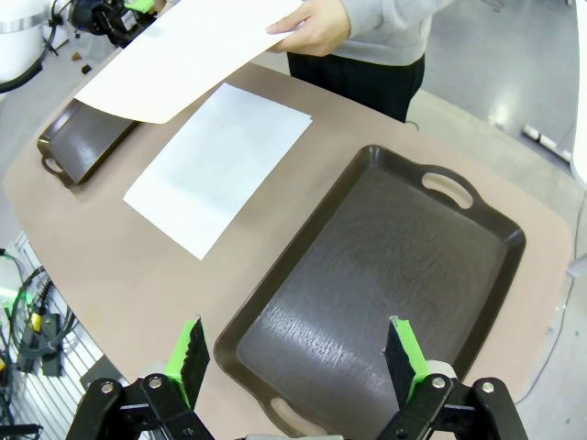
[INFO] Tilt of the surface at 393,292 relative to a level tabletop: 1 deg
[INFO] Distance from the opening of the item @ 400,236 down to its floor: 20 millimetres
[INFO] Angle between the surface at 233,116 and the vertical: 90 deg
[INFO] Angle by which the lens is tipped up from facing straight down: 25 deg
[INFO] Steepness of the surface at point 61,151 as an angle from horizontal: 0 deg
